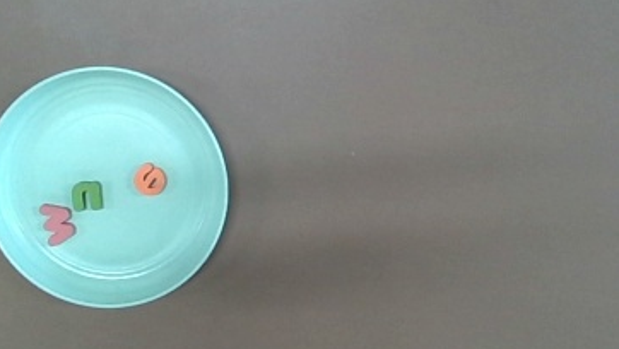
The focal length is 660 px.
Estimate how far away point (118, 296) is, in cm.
55.2
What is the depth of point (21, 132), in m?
0.536
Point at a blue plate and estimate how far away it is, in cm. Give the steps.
Location: (106, 187)
Endpoints: (17, 100), (191, 274)
Apparent size = √((191 - 17)² + (274 - 100)²) = 246 px
True size ≈ 19.8 cm
Distance from the camera = focal length × true size / apparent size = 660 × 19.8 / 246 = 53.1 cm
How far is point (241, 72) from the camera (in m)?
0.543
